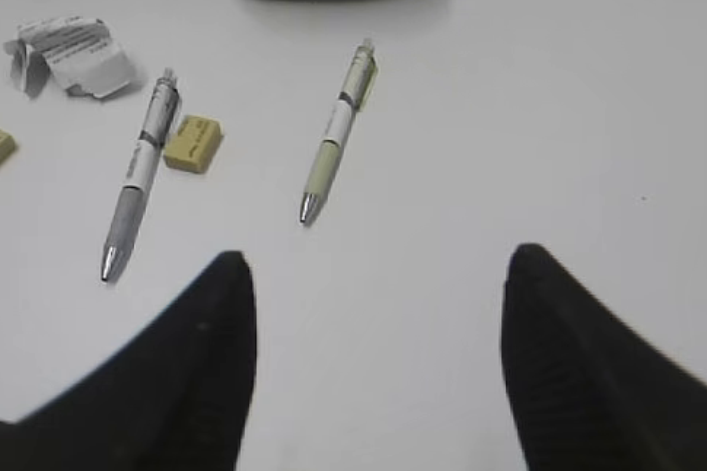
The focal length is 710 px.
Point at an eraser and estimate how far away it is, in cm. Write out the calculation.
Pixel: (191, 149)
Edges: (180, 170), (205, 119)
Apparent size = sqrt((205 - 180)^2 + (170 - 119)^2) = 57 px
True size: about 3.3 cm
Distance from the camera = focal length * true size / apparent size = 710 * 3.3 / 57 = 41.1 cm
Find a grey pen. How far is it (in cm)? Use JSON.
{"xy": [162, 108], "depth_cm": 42.4}
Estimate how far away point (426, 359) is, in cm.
34.6
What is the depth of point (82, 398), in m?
0.077
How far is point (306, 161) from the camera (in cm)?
41.5
